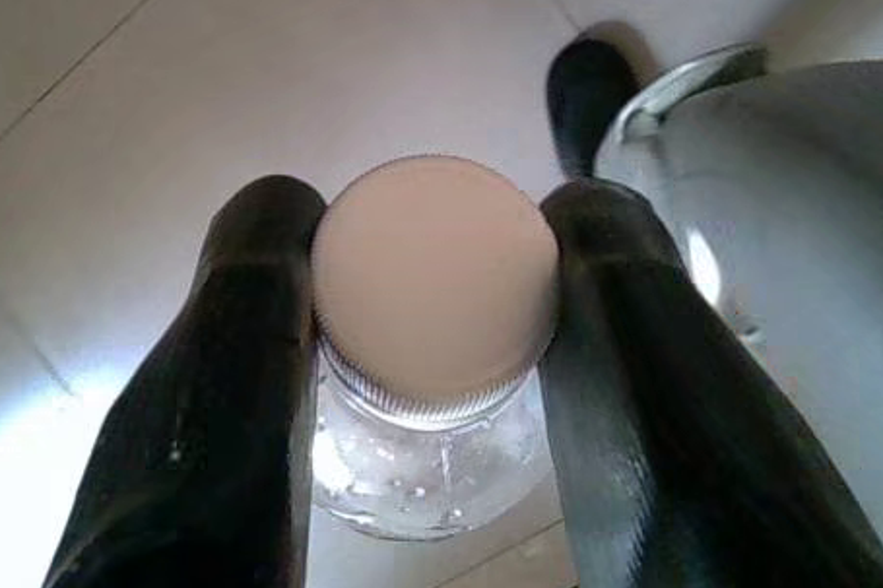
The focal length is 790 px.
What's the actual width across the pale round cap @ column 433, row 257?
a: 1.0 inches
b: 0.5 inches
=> a: 1.0 inches
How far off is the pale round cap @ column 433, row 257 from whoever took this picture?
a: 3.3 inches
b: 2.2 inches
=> a: 3.3 inches
